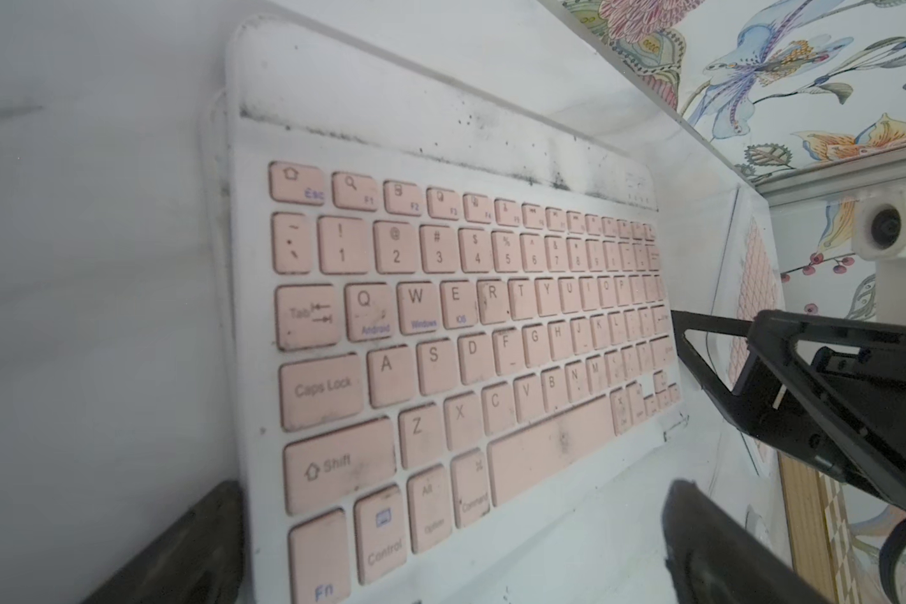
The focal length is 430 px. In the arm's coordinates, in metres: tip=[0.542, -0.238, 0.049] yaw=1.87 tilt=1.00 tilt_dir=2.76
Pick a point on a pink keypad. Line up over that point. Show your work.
Pink keypad: pixel (465, 341)
Going straight down, the gripper lands at: (386, 486)
Gap right in the image ≈ 0.029 m
Gap up in the image ≈ 0.038 m
Image right, in the arm's axes = (cos(yaw), sin(yaw)) = (cos(1.87), sin(1.87)) = (-0.295, 0.956)
Image up, in the arm's axes = (-sin(yaw), cos(yaw)) = (-0.956, -0.295)
Move = gap right × image right + gap up × image up = 0.029 × (-0.295, 0.956) + 0.038 × (-0.956, -0.295) = (-0.045, 0.017) m
Goal = tip + move = (0.542, -0.238) + (-0.045, 0.017) = (0.497, -0.221) m
Length of the move = √((-0.045)² + 0.017²) = 0.048 m
Lined up to begin with (within 0.02 m)? 0.048 ≥ 0.02, so no
